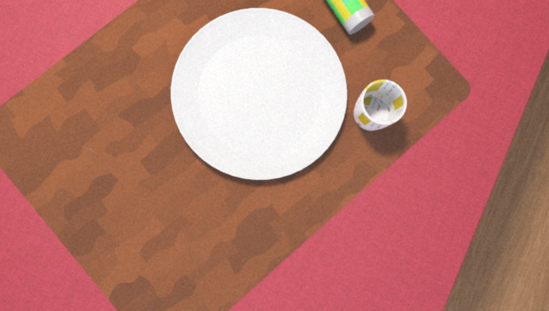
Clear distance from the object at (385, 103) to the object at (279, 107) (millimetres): 13 mm
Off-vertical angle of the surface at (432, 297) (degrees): 90°
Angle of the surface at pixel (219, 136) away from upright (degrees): 89°
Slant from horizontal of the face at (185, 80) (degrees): 22°
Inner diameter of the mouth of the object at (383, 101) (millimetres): 56 mm
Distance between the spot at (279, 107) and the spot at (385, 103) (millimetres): 157 mm
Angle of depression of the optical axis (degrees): 82°
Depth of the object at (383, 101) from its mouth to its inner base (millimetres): 65 mm
